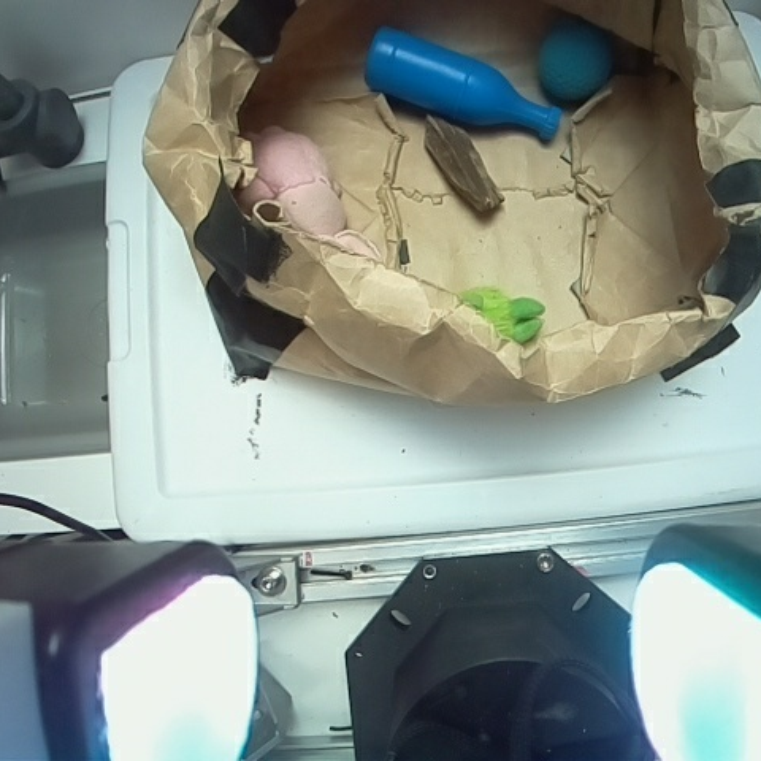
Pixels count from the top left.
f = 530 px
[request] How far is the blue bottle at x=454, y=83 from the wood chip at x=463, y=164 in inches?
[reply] 1.7 in.
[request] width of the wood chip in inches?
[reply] 1.0 in.
